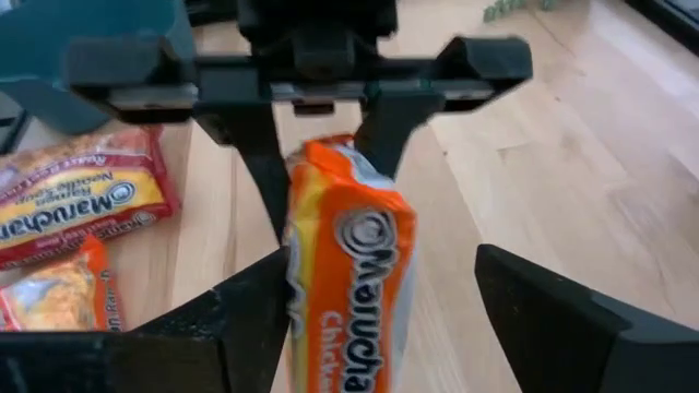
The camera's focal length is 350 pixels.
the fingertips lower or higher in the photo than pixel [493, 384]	higher
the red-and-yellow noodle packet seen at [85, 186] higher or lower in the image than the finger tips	higher
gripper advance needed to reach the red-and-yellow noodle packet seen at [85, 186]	6 in
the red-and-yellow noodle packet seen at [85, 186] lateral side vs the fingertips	left
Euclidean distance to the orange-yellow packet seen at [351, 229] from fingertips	1 in
